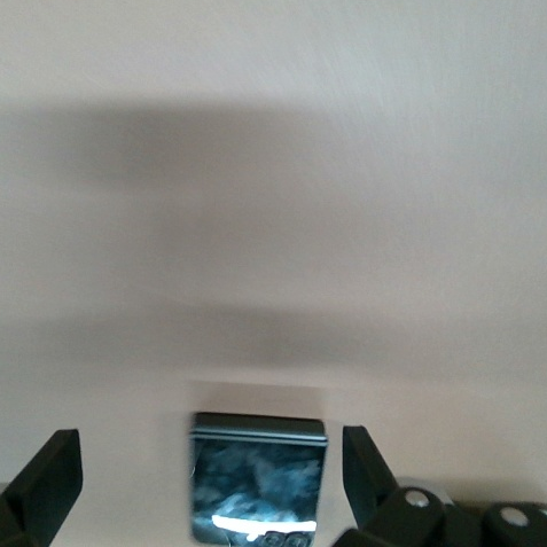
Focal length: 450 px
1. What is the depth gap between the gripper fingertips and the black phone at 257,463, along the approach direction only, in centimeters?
Approximately 7.3 centimeters.
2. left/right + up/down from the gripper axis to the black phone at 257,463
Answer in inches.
It's 0.8 inches to the right and 2.1 inches down.
